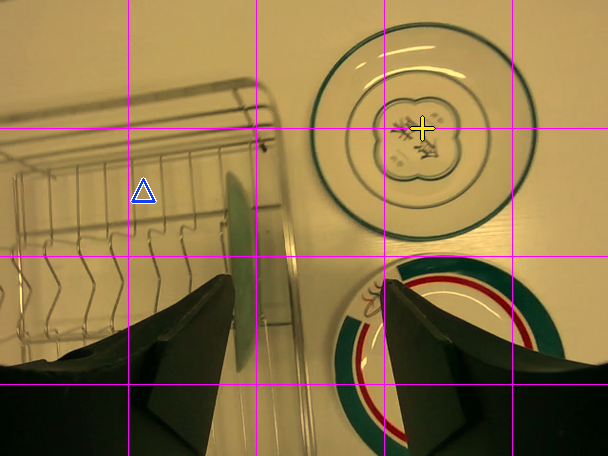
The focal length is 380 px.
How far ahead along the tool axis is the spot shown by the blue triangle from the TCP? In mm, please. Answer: 205 mm
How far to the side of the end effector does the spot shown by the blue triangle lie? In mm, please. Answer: Left by 169 mm
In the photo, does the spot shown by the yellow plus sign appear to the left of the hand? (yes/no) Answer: No
